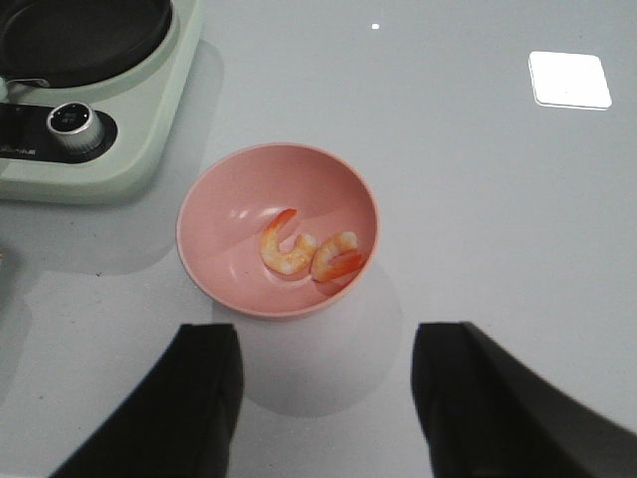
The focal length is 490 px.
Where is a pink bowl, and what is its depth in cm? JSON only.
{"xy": [229, 206], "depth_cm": 36.6}
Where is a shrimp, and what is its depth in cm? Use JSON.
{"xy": [328, 268], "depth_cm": 35.5}
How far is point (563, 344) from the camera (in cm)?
34.7
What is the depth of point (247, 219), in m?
0.378
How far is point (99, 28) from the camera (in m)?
0.434
